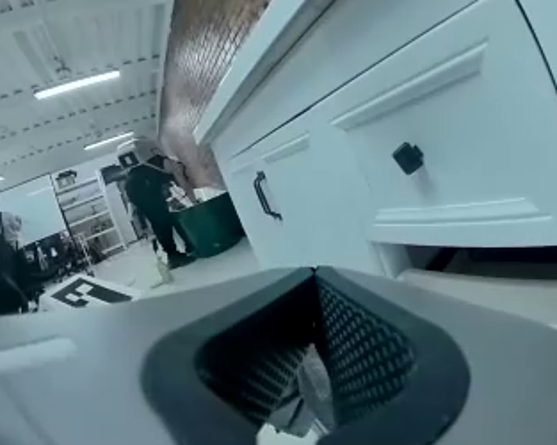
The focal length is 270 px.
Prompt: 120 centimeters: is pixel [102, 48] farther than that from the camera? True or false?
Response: True.

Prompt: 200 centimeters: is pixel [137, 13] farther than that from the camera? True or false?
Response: True.

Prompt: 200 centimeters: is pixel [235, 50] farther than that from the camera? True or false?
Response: False.

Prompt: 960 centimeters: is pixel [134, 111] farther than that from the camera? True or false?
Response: False.

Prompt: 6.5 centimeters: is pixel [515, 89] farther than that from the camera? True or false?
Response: True.

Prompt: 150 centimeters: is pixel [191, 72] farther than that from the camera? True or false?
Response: True.

